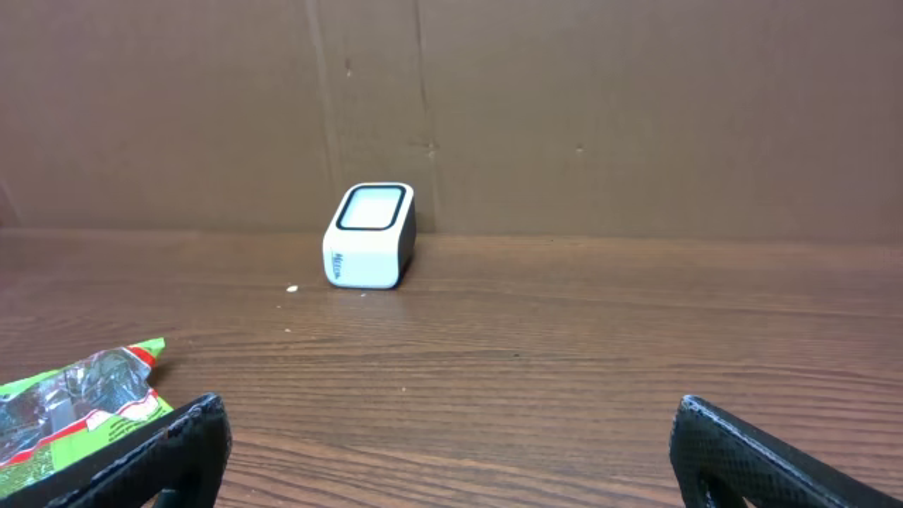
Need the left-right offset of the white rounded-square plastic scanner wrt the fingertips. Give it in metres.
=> 0.089 m to the left
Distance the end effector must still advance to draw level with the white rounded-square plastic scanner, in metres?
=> Roughly 0.409 m
